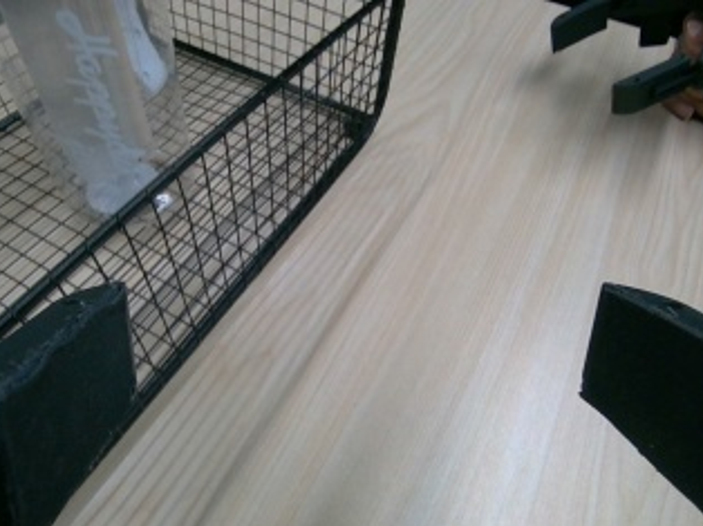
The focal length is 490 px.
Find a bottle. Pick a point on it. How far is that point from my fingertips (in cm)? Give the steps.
Where the fingertips would meet: pixel (359, 296), depth: about 11.2 cm
Bottle: pixel (83, 50), depth: about 18.1 cm
Forward = object depth - fingertip depth = 18.1 - 11.2 = 6.9 cm
Right of the fingertips: about -9.7 cm
Down from the fingertips: about -8.9 cm
Straight-line distance = sqrt(forward^2 + right^2 + down^2) = sqrt(6.9^2 + (-9.7)^2 + (-8.9)^2) = 14.9 cm
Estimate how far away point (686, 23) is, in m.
0.317
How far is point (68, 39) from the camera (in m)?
0.177
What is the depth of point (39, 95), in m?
0.195
